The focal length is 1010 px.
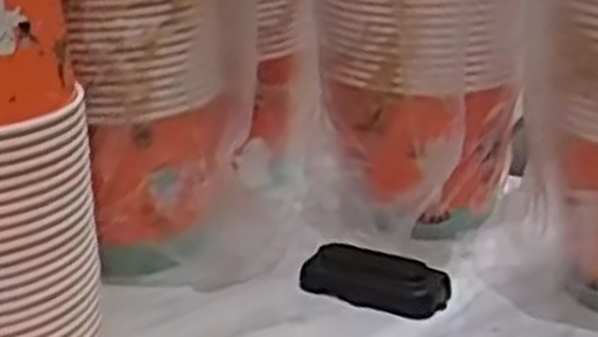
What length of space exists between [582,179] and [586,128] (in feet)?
0.110

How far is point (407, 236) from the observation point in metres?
0.795

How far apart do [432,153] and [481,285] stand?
0.105 meters

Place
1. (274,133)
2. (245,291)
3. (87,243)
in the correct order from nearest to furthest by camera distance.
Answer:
(87,243) < (245,291) < (274,133)

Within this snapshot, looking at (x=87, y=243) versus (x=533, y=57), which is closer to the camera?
(x=87, y=243)

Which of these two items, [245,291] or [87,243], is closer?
[87,243]

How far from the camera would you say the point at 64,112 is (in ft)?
1.960

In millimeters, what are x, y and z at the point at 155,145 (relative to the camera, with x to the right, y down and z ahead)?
(-103, -17, 722)

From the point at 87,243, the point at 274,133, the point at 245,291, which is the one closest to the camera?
the point at 87,243

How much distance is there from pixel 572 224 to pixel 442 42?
0.169 m

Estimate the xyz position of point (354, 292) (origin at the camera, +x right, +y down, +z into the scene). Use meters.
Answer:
(0.040, 0.089, 0.731)

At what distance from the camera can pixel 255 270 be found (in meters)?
0.805

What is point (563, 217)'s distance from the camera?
68.0 centimetres

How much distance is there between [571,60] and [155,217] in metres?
0.317

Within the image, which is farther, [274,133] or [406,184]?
[274,133]

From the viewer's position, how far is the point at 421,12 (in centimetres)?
74.6

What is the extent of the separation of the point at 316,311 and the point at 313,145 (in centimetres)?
17.4

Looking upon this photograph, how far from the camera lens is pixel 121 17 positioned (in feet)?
2.241

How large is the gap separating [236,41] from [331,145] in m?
0.127

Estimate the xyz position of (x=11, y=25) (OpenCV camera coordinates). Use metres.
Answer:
(-0.164, -0.082, 0.567)

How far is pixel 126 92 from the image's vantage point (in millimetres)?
700

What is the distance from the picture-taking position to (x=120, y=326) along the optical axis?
0.701 metres

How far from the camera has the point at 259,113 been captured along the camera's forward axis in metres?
0.877
